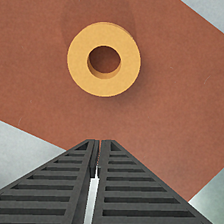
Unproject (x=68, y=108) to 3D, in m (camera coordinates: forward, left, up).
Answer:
(0.253, 0.049, 0.004)

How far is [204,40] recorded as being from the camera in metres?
0.216

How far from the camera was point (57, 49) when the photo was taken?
8.78 inches

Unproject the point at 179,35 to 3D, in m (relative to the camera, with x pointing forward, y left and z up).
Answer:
(0.215, -0.066, 0.075)

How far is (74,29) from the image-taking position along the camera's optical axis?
0.704 ft

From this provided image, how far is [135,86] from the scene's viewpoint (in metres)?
0.240

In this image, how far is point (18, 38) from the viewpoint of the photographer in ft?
0.719

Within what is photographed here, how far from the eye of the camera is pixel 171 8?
0.668 feet

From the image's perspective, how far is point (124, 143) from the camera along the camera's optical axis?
0.899ft

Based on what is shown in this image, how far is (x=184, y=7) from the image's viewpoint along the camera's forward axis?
0.666 ft

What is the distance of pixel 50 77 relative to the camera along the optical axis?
23.7cm

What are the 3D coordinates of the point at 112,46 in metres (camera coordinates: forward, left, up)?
(0.202, -0.001, 0.059)
